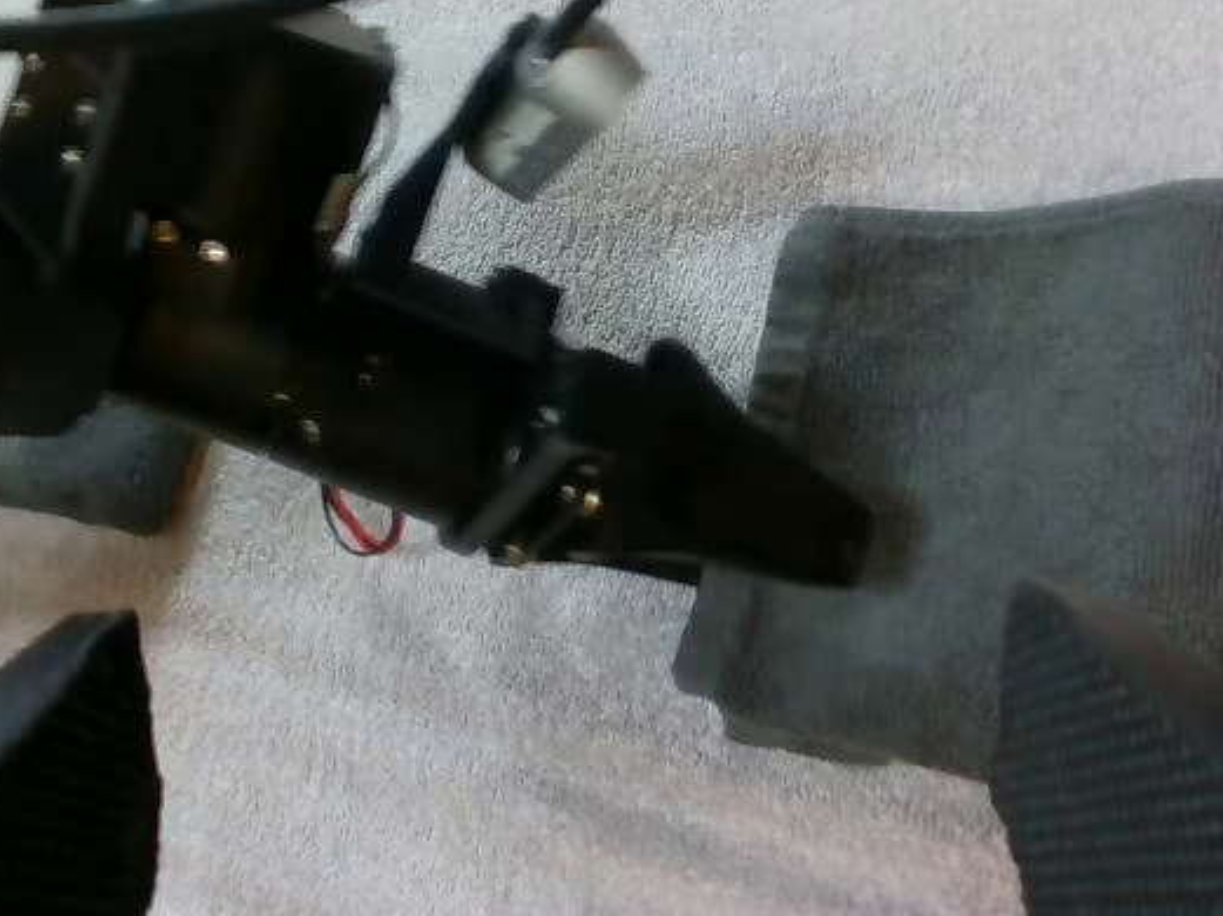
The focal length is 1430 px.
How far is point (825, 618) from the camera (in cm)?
40.7
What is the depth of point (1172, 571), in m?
0.367
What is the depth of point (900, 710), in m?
0.385
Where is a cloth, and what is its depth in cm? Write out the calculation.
Location: (1005, 376)
Edges: (949, 214), (949, 769)
Span in pixels = 769 - 214 = 555 px
True span: about 16.2 cm
Distance from the camera = focal length * true span / span in pixels = 1430 * 16.2 / 555 = 41.7 cm
